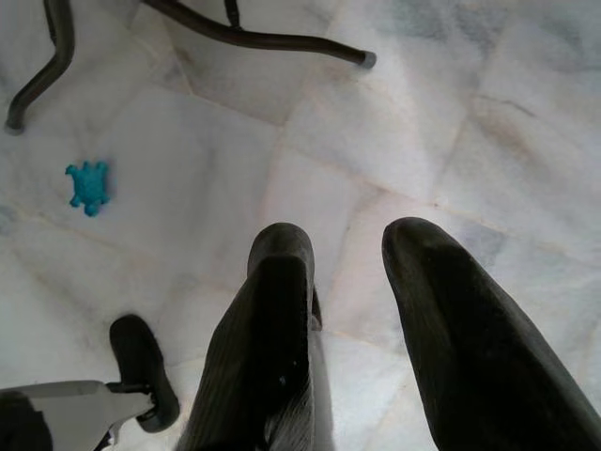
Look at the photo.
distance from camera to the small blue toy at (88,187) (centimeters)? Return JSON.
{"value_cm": 63.2}

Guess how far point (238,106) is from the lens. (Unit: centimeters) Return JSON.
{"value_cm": 65.1}

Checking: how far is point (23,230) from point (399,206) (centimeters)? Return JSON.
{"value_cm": 65.2}

